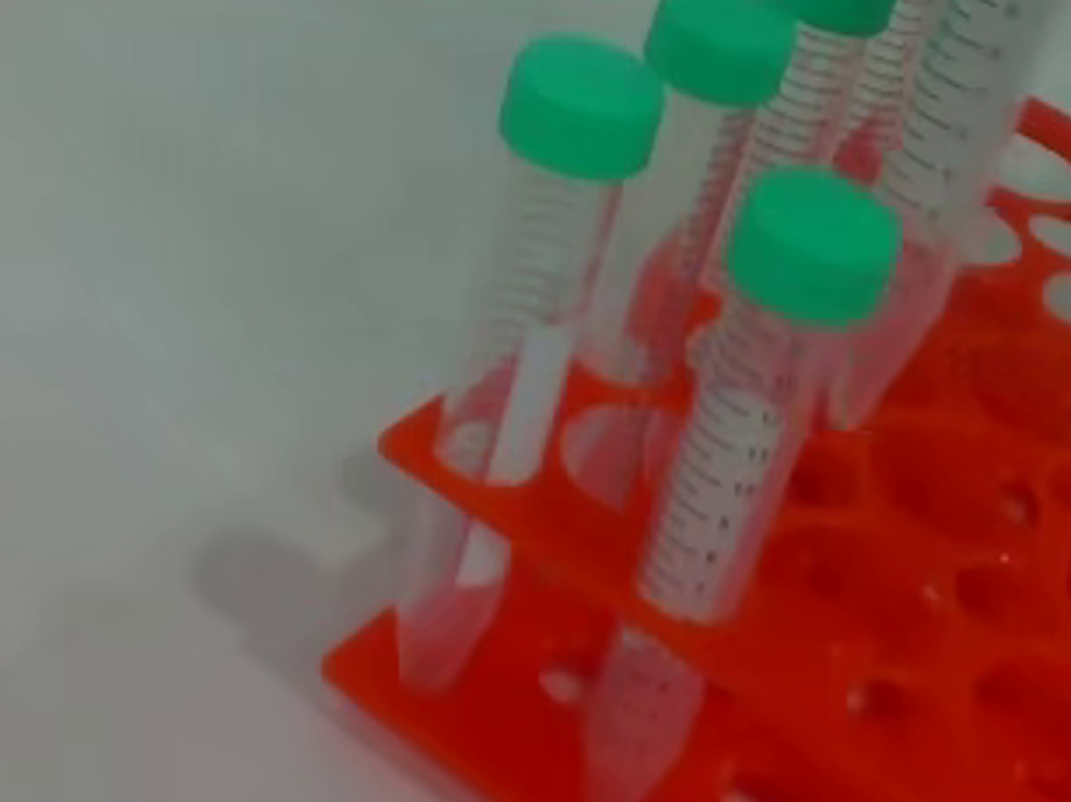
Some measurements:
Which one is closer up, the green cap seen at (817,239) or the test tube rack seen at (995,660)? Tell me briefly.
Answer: That's the green cap.
